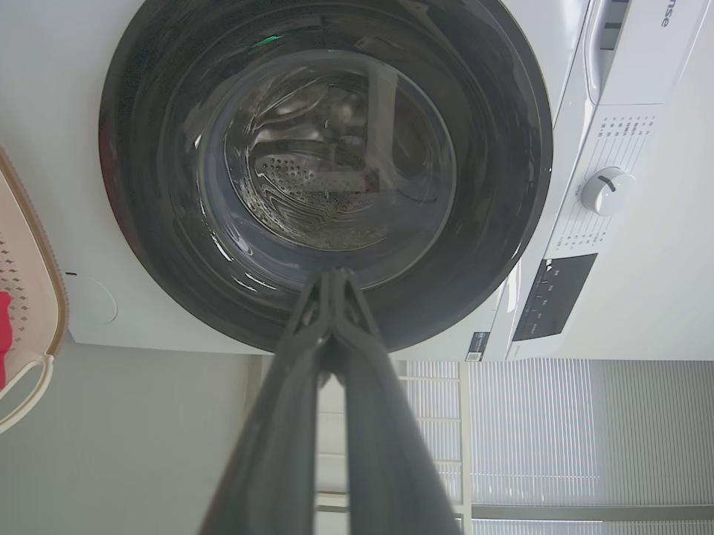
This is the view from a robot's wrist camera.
[request] What's the straight distance from the point at (492, 30) over to the point at (259, 125)?
Options: 280 mm | 109 mm | 174 mm | 68 mm
[reply] 280 mm
[request] At what distance from the camera does the point at (50, 397) appear?
Options: 586 mm | 989 mm
[reply] 586 mm
[request] Estimate the camera's range to the point at (259, 125).
Options: 653 mm | 450 mm
[reply] 450 mm
